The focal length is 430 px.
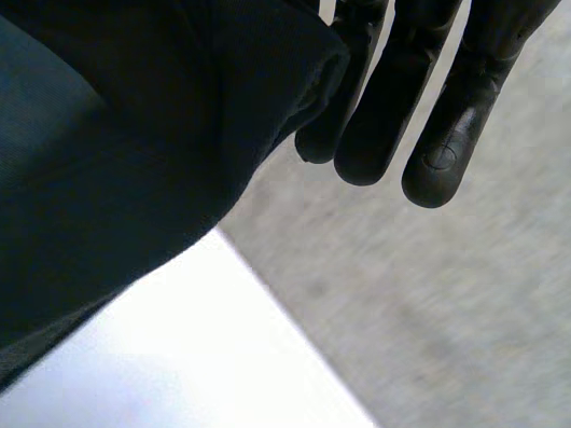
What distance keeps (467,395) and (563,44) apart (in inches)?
20.03

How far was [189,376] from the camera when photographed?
52.4 cm

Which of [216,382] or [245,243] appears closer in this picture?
[216,382]

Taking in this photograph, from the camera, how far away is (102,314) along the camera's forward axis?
50.3 centimetres

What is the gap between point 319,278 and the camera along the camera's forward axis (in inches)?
27.53

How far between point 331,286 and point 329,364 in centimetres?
13.0

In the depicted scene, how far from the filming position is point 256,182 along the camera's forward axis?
0.73 metres

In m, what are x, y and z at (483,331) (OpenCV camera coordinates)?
(0.286, 0.169, 0.608)

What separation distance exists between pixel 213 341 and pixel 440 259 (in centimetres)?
34.3

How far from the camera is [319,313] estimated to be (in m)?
0.70

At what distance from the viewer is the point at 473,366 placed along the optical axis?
0.62 metres

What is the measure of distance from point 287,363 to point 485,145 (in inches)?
16.86

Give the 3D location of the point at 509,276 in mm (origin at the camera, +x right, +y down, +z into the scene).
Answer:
(315, 88, 588)

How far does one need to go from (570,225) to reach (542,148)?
110 millimetres

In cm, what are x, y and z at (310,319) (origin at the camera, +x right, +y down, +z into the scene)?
(4.3, 17.4, 71.1)

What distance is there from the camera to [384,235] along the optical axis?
653 mm

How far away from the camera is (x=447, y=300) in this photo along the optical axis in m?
0.62

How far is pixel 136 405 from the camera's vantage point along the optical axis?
1.521 ft

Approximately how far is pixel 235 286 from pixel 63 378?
28.9 cm
